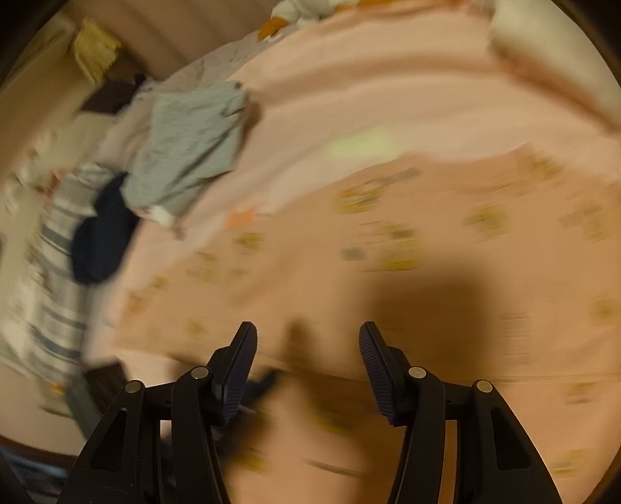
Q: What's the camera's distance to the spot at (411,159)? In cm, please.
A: Looks like 17.6 centimeters.
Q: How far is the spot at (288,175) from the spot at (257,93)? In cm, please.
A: Estimated: 20.3 centimeters.
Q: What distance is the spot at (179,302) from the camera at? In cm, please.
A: Looks like 25.0 centimeters.
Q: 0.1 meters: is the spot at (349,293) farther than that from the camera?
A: Yes.
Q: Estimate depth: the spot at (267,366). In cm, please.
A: It's 16.8 centimeters away.
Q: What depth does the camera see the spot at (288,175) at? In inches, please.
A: Approximately 9.3 inches.
